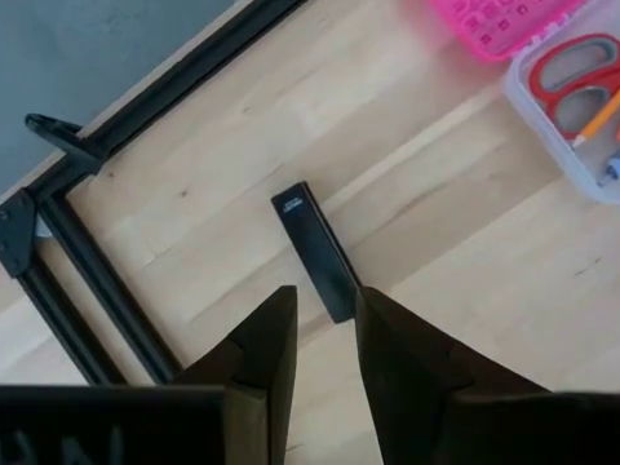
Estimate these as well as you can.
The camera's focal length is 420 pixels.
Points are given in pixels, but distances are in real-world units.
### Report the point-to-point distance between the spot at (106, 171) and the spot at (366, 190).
24.1 centimetres.

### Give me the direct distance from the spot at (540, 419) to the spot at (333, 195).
33.4 centimetres.

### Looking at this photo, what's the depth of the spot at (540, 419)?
3.8 centimetres.

